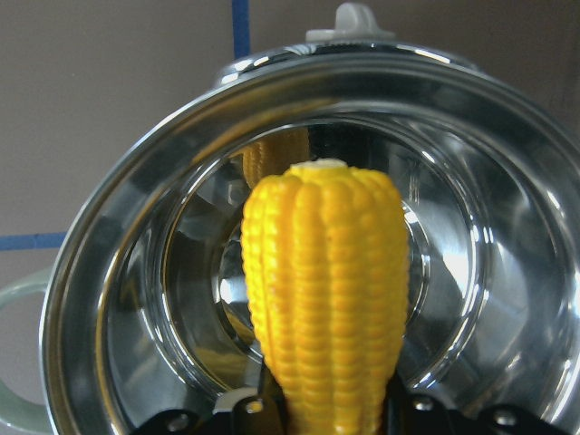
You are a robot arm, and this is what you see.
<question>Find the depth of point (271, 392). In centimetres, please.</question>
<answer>12.2 centimetres.</answer>
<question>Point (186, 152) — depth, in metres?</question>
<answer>That's 0.150 metres.</answer>
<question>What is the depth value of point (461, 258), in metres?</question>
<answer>Its depth is about 0.251 metres.</answer>
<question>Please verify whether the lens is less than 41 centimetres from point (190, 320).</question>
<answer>Yes.</answer>
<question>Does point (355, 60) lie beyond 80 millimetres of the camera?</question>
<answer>Yes.</answer>
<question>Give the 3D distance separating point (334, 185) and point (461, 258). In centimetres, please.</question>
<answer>About 16.8 centimetres, straight-line.</answer>
